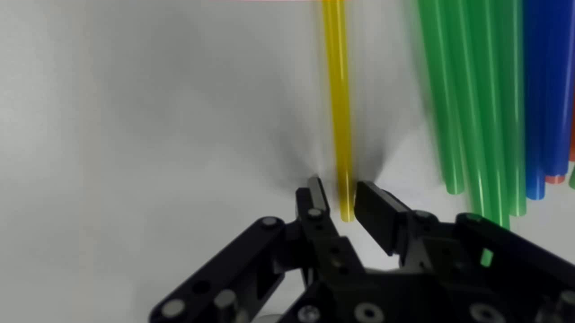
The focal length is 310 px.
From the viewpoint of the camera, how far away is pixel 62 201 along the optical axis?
19.4 cm

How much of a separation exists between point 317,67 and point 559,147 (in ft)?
0.364

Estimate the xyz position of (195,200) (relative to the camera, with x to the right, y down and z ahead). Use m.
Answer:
(-0.052, 0.023, 0.183)

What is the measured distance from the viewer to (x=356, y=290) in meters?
0.079

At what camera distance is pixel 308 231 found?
112mm

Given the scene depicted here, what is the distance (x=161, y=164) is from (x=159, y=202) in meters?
0.032

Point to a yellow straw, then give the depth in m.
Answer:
(340, 98), 0.134 m

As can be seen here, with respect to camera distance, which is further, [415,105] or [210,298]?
[415,105]

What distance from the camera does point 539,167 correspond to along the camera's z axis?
0.144 meters

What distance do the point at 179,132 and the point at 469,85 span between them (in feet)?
0.434

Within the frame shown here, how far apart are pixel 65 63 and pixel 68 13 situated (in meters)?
0.023

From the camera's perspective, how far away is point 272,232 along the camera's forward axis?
11.4 cm

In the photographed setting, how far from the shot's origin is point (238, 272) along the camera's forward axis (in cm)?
9.4

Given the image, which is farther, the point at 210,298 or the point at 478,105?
the point at 478,105

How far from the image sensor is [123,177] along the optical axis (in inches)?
6.94

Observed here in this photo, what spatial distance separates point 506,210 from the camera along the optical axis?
0.529ft

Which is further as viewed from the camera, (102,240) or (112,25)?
(102,240)

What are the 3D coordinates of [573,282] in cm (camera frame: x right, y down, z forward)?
(8.2, 3.4, 8.7)
